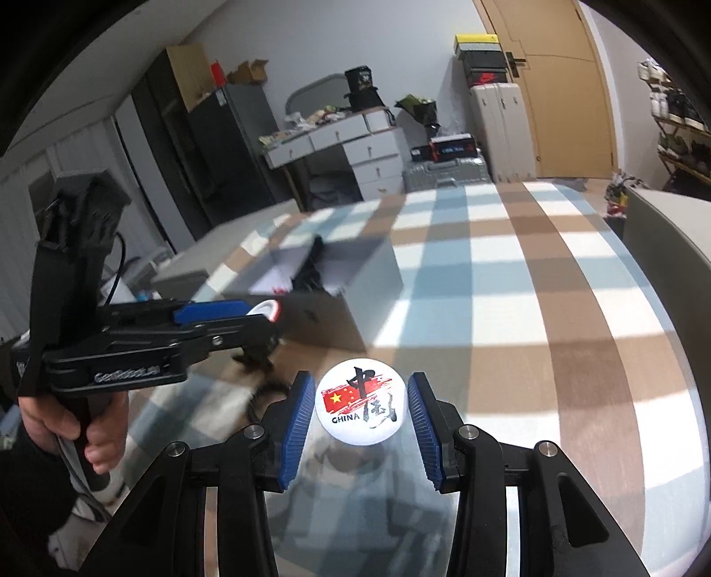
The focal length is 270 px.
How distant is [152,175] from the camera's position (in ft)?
6.734

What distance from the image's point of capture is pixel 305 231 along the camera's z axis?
582 millimetres

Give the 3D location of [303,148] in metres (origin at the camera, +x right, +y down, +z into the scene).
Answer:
(-0.398, -1.084, 1.601)

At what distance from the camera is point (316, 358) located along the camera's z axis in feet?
0.825

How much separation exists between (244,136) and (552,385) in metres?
2.213

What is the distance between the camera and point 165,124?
165.3 cm

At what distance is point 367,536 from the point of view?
0.117 metres

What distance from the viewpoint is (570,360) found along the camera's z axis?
0.157 m

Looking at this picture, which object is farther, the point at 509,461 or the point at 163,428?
the point at 163,428

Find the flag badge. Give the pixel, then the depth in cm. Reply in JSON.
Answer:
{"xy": [361, 406], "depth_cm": 11.5}

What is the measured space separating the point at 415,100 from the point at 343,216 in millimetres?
1426

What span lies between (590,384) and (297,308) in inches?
9.53

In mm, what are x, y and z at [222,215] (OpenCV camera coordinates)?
(-1314, -870, 2237)

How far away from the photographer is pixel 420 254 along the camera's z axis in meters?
0.344

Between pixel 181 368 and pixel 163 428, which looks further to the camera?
pixel 163 428

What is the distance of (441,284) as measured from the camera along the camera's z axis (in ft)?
0.915

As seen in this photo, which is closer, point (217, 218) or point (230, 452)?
point (230, 452)

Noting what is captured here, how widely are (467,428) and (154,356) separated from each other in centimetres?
12.6
